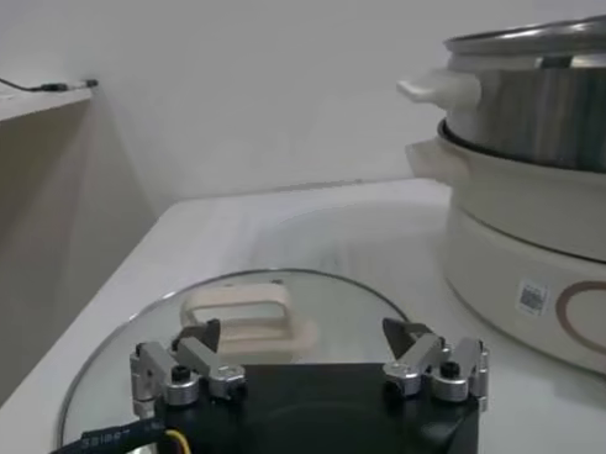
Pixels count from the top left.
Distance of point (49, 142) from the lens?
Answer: About 674mm.
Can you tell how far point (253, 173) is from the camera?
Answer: Depth: 699mm.
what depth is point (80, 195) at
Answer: Looks like 712mm.
